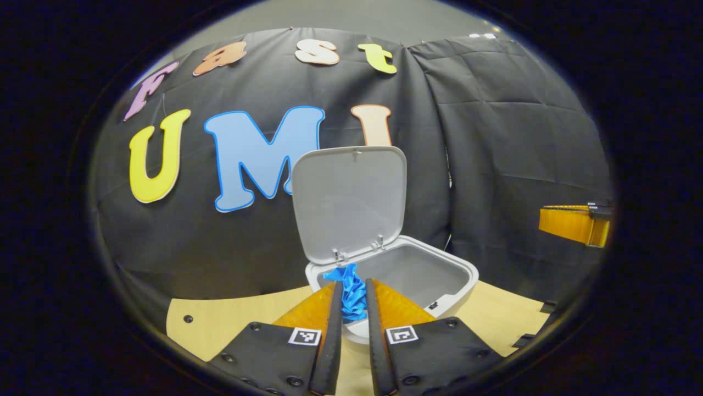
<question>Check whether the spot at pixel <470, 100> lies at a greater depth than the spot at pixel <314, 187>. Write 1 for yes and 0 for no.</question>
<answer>1</answer>
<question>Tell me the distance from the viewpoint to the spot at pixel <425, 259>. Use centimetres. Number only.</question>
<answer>27.6</answer>
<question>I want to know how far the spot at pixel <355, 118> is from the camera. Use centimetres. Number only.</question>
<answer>63.7</answer>
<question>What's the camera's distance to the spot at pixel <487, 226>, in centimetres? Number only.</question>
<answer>63.3</answer>
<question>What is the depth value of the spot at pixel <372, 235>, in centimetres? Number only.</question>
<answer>34.6</answer>
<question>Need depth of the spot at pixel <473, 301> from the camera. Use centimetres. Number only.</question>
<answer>33.6</answer>
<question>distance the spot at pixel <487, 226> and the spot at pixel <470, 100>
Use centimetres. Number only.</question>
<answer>68.6</answer>
